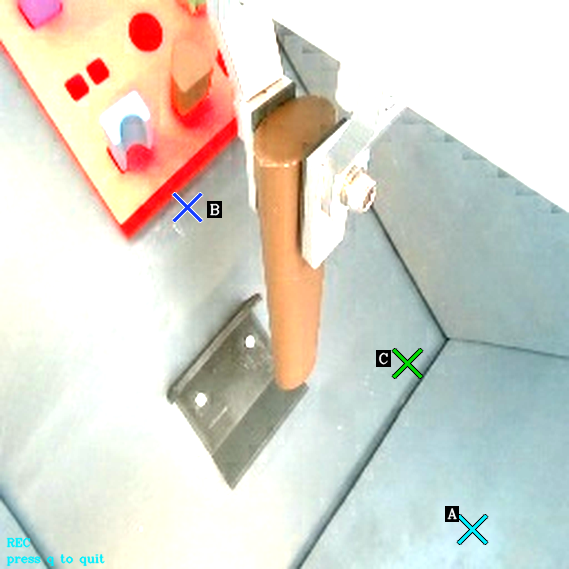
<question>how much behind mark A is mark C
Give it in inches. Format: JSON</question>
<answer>{"value_in": 5.4}</answer>
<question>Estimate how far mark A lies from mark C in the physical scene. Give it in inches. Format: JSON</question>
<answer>{"value_in": 6.9}</answer>
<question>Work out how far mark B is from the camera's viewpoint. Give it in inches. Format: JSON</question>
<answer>{"value_in": 16.7}</answer>
